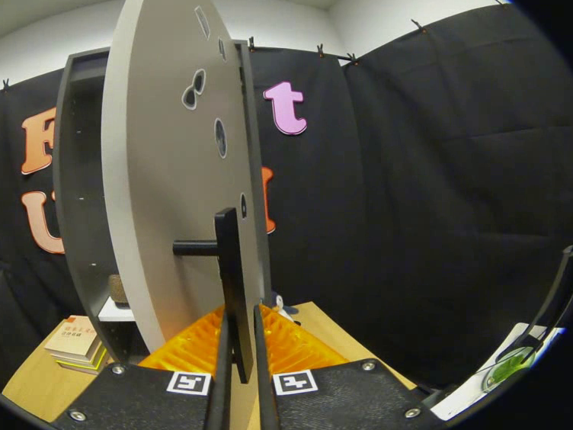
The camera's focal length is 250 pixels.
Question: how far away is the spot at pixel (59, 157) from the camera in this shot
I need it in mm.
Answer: I'd say 277 mm.

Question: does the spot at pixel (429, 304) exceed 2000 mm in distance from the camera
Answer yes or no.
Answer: no

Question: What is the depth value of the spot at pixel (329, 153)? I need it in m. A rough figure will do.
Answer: The camera is 1.03 m from the spot at pixel (329, 153).

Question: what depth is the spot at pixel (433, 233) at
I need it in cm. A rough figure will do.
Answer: Depth: 86 cm.

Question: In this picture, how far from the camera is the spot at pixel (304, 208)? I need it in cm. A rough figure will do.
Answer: I'd estimate 102 cm.

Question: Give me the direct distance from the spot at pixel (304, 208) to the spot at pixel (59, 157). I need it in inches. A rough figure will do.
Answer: The distance is about 34 in.

